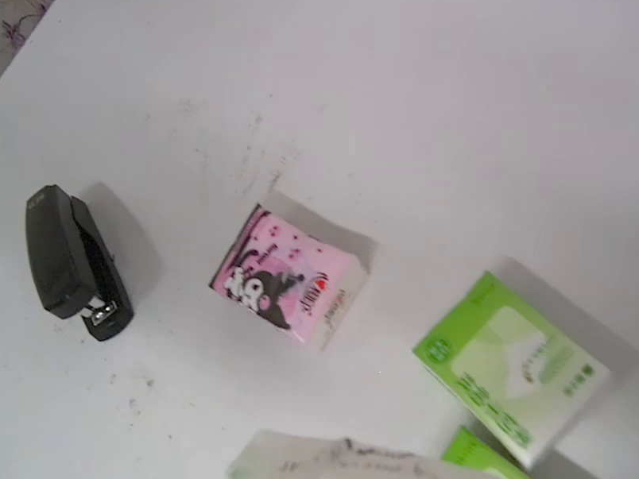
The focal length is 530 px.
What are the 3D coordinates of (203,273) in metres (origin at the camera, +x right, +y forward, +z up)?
(-0.072, 0.342, -0.022)

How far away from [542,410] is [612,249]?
0.317ft

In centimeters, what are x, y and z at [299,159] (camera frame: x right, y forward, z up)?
(-1.2, 35.5, 4.6)

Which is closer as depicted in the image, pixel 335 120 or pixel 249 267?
pixel 249 267

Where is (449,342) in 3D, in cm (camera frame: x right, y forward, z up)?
(6.2, 24.4, -4.6)

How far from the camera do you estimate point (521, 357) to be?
0.752ft

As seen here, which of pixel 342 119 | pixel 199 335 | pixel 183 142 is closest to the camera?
pixel 199 335

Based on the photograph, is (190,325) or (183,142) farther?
(183,142)

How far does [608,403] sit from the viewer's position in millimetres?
236

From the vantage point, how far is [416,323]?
283mm

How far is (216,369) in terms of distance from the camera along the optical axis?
310 mm

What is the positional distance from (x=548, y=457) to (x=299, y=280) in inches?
5.81

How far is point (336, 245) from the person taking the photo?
31.9 centimetres

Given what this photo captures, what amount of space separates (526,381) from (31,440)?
0.974ft

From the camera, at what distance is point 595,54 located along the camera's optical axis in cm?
31.9

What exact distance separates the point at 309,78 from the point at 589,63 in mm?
174

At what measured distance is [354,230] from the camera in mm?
320

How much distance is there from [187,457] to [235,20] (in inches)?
11.70

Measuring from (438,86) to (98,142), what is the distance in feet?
0.82

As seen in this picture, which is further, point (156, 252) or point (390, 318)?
point (156, 252)

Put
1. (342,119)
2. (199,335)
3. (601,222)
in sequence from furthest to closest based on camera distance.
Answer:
(342,119) > (199,335) > (601,222)

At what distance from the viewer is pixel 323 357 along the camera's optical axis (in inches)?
11.50

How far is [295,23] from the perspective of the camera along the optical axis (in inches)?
16.06
